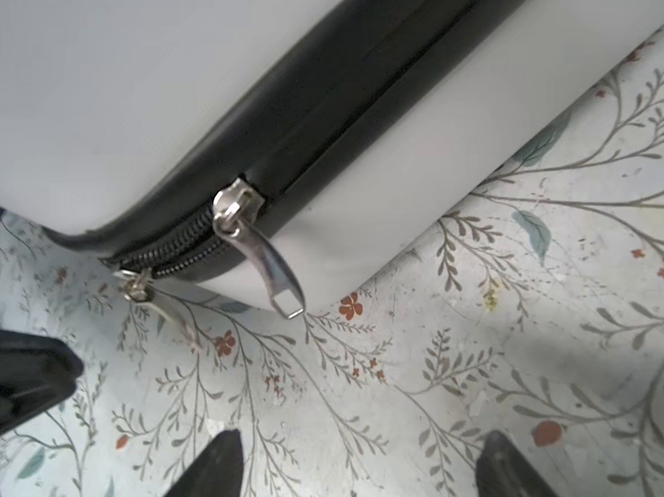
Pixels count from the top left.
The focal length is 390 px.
[request] If your eyes travel up the frame, which of the metal zipper slider near (x=237, y=202) or the luggage near (x=217, y=83) is the final one they meet?
[reply] The luggage
[request] If a loop walks image rows from top to bottom, which of the luggage near (x=217, y=83) or the metal zipper slider near (x=237, y=202) does it hit last?
[reply] The metal zipper slider
